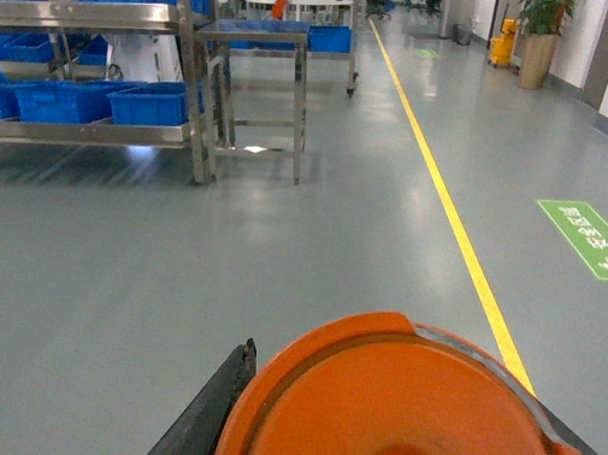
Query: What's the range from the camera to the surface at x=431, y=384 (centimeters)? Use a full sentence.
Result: From where the picture was taken, the surface at x=431, y=384 is about 6.7 centimeters away.
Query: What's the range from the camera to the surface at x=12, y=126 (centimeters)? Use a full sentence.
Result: Seen from the camera, the surface at x=12, y=126 lies at a depth of 242.4 centimeters.
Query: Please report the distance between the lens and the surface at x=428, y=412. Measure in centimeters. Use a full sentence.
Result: The surface at x=428, y=412 appears at a camera distance of 6.5 centimeters.
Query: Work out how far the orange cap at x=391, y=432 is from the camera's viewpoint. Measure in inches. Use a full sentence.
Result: From the lens, the orange cap at x=391, y=432 is about 2.5 inches away.
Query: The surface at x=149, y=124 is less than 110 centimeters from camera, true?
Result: no
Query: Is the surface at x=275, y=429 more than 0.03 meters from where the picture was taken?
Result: yes
